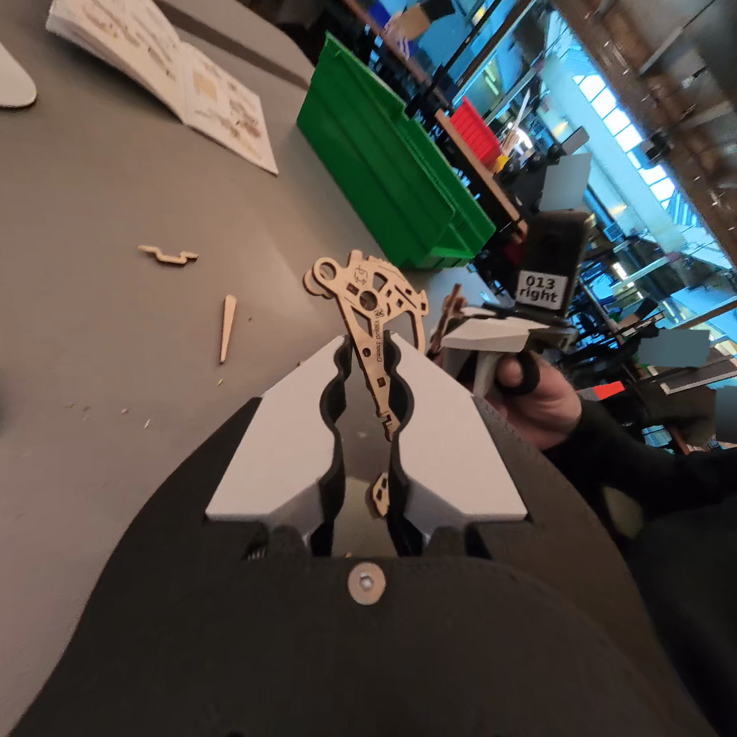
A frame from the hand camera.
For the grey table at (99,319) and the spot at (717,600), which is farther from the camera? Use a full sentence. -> Depth comparison of the grey table at (99,319) and the spot at (717,600): the farther is the spot at (717,600).
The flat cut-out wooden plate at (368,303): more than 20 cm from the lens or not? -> no
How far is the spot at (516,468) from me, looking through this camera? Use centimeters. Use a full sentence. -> From where the picture was taken, the spot at (516,468) is about 7.2 cm away.
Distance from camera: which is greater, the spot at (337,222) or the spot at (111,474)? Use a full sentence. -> Of the spot at (337,222) and the spot at (111,474), the more distant from the viewpoint is the spot at (337,222).
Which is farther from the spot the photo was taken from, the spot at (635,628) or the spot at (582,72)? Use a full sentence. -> Depth comparison of the spot at (635,628) and the spot at (582,72): the farther is the spot at (582,72).
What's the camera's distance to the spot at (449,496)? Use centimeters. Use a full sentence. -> The depth of the spot at (449,496) is 6.6 cm.
